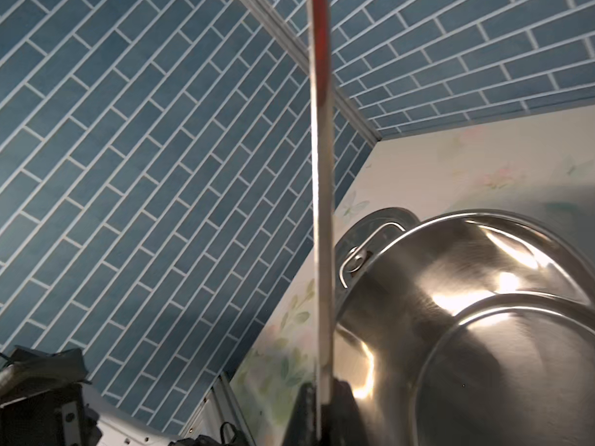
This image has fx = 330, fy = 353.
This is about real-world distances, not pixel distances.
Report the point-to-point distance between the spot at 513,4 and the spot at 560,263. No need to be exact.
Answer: 40cm
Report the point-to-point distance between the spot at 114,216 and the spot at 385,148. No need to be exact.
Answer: 68cm
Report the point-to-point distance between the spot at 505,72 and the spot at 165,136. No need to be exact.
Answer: 70cm
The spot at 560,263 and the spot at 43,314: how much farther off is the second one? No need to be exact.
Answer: 44cm
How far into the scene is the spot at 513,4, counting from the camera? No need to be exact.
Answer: 46cm
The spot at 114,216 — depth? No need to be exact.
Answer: 74cm
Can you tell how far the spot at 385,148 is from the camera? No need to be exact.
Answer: 90cm
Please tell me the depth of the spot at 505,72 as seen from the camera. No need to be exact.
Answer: 56cm
